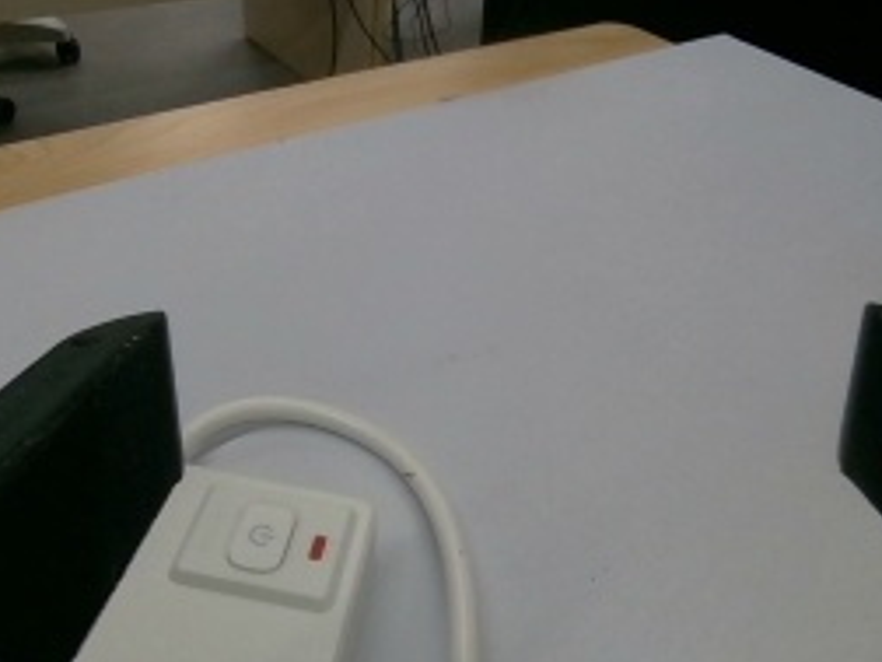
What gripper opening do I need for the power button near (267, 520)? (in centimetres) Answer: 1.4 cm
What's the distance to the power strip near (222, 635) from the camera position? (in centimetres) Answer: 16.5 cm
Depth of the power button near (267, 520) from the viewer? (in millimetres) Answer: 187 mm
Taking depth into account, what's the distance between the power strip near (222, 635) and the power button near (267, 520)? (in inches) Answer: 1.2 in
